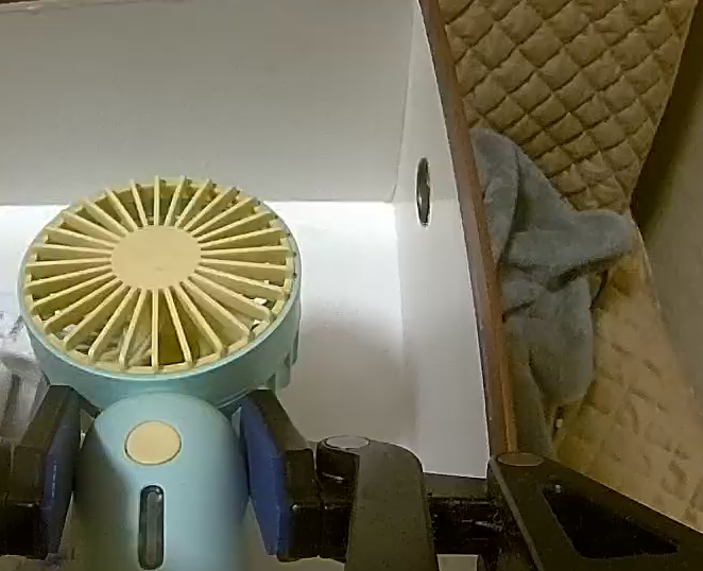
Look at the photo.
**Question:** Estimate depth: the cream grille located at x=158, y=275. Answer in inches. Format: JSON
**Answer:** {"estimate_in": 5.4}

**Question:** Estimate depth: point x=190, y=24. Answer in inches. Format: JSON
**Answer:** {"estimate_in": 9.1}

**Question:** Estimate depth: the blue cloth located at x=556, y=270. Answer in inches. Format: JSON
**Answer:** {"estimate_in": 22.5}

**Question:** Estimate depth: point x=487, y=536. Answer in inches. Format: JSON
**Answer:** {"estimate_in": 3.6}

